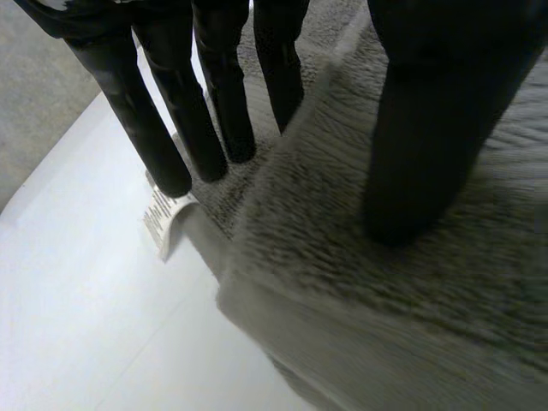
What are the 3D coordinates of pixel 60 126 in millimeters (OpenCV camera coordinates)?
(-368, -141, 571)

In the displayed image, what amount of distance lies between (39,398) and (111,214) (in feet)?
0.439

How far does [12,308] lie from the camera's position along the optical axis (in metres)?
0.313

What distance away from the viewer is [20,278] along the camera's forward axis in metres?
0.341

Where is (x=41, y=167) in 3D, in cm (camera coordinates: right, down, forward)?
(-38.3, -6.7, 54.7)

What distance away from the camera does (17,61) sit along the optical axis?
1.669 ft

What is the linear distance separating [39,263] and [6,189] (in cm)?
33.9

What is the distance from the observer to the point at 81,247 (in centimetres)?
28.2

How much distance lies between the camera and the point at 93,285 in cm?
23.7

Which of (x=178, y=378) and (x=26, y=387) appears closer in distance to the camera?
(x=178, y=378)

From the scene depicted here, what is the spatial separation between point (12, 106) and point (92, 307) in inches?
18.85

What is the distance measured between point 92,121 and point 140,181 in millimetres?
290

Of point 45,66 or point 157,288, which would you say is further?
point 45,66

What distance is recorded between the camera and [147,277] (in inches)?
7.92

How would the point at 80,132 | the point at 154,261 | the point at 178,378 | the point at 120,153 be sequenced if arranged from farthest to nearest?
1. the point at 80,132
2. the point at 120,153
3. the point at 154,261
4. the point at 178,378

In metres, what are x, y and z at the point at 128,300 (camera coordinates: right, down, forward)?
(-0.088, 0.056, 0.202)

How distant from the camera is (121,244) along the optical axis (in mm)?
241

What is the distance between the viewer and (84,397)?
18.5cm

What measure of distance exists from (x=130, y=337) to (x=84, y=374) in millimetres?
43

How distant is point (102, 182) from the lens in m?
0.330

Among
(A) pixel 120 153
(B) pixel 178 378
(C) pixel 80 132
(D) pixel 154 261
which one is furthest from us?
(C) pixel 80 132

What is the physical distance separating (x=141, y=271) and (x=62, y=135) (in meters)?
0.492
